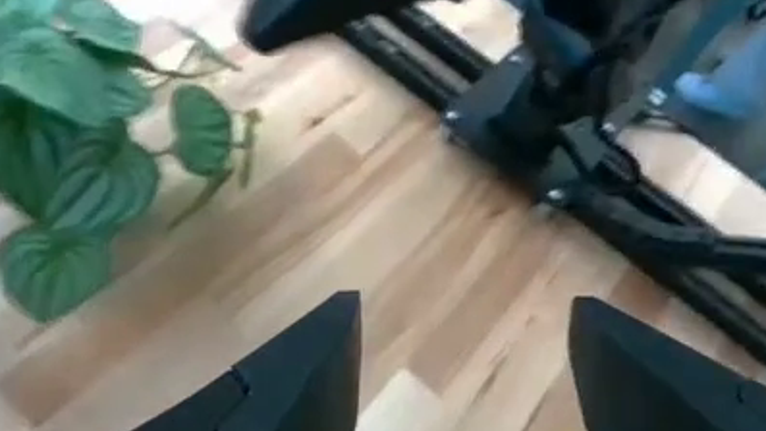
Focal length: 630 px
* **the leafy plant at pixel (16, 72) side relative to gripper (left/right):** Left.
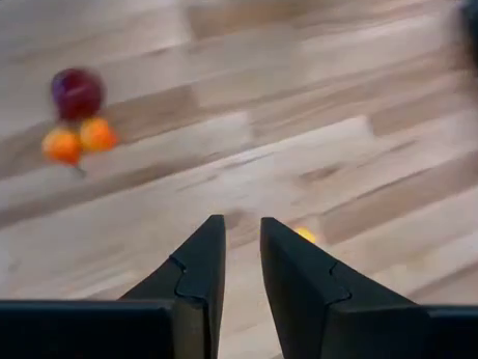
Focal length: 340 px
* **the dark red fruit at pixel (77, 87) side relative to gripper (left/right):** Left.
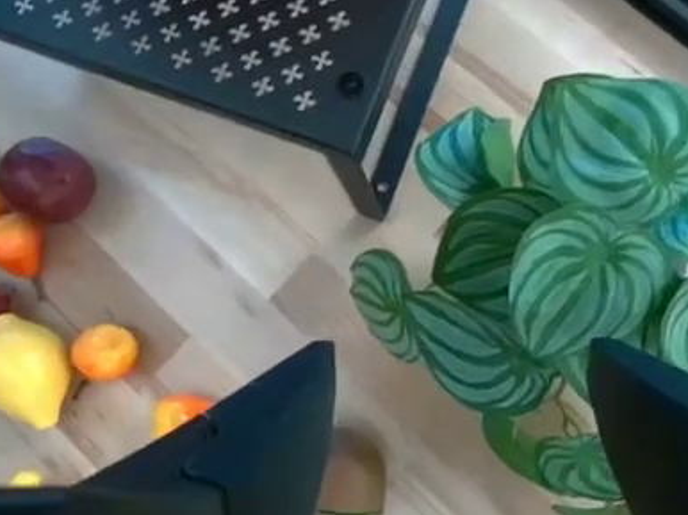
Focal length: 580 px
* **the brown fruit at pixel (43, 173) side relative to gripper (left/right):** Left.
